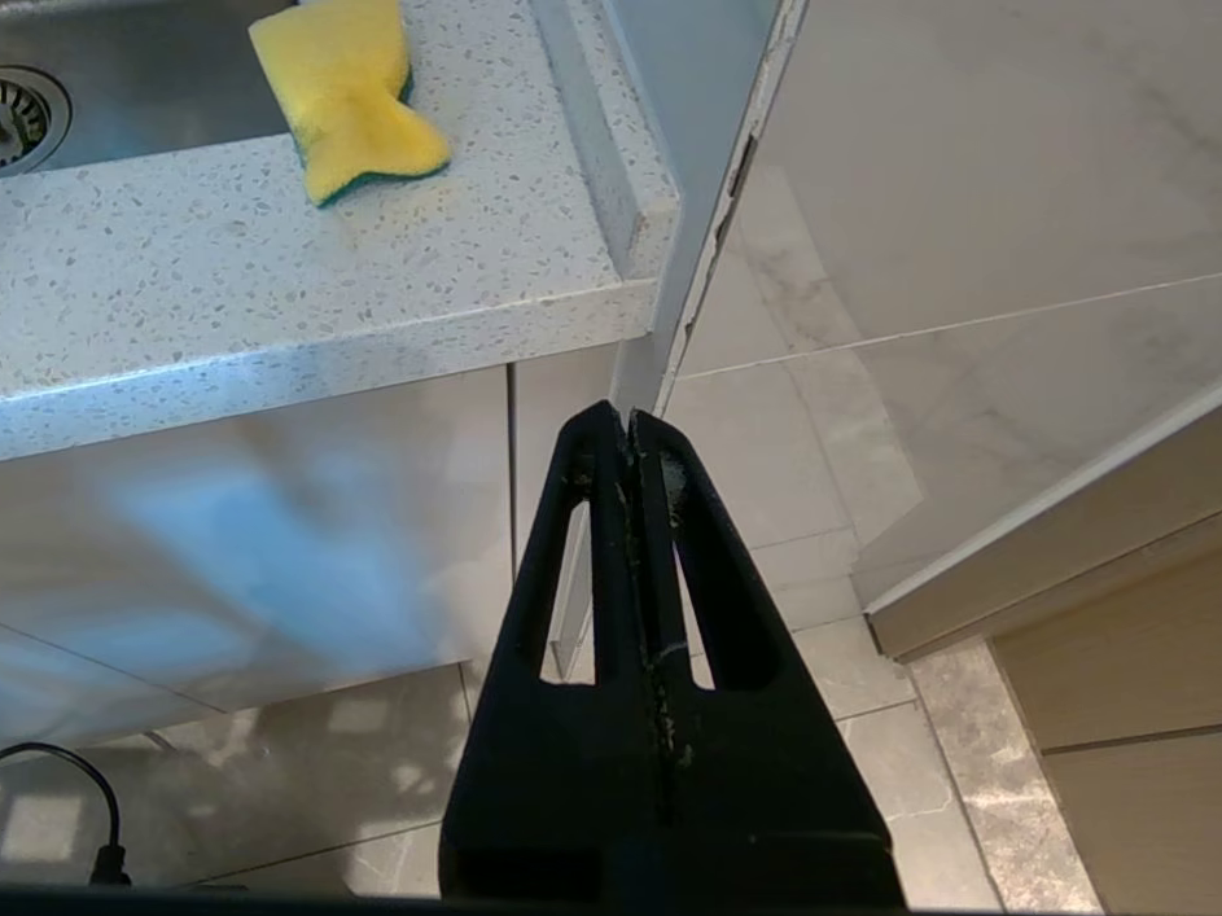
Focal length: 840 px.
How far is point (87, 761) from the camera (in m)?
0.950
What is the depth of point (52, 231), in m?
0.306
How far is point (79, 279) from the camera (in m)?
0.298
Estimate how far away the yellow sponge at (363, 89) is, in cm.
32.1
